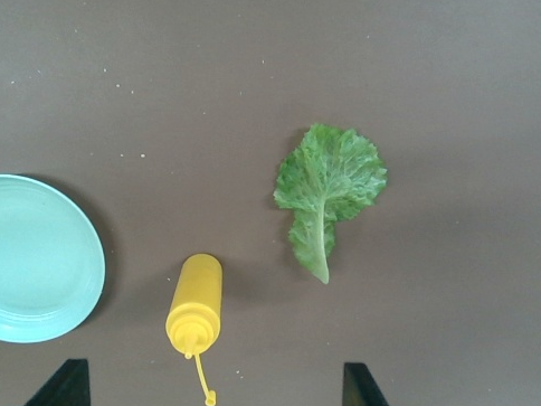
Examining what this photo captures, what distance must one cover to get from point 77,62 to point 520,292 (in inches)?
22.95

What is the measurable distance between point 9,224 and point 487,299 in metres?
0.577

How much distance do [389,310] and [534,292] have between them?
18.5 cm

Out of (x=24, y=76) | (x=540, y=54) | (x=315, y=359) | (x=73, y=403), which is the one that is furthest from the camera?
(x=315, y=359)

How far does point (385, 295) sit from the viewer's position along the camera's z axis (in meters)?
0.535

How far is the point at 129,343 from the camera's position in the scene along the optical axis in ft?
1.707

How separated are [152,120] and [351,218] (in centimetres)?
24.9

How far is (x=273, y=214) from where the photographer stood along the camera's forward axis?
19.62 inches

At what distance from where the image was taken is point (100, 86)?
0.447 meters

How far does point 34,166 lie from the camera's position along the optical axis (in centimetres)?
45.9

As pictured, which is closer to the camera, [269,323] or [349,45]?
[349,45]

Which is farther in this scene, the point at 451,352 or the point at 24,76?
the point at 451,352

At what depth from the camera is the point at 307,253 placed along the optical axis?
1.585 ft

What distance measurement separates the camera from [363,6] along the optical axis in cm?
45.4

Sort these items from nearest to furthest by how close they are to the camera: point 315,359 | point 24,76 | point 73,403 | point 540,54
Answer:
point 73,403, point 24,76, point 540,54, point 315,359

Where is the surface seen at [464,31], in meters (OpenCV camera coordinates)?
(0.205, -0.181, 0.469)

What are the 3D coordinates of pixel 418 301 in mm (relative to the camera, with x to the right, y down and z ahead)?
(183, 122, 541)

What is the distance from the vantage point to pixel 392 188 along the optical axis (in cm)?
50.4

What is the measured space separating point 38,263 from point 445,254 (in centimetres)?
47.9

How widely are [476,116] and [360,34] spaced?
0.527ft

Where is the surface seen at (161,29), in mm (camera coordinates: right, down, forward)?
(-111, -177, 440)

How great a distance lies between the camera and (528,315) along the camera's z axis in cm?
55.9
